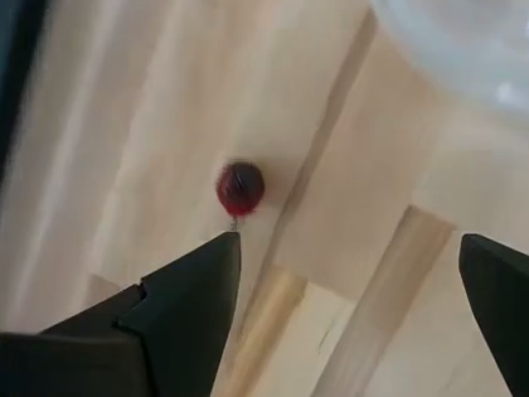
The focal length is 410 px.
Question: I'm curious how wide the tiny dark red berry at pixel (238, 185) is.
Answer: ~2.6 cm

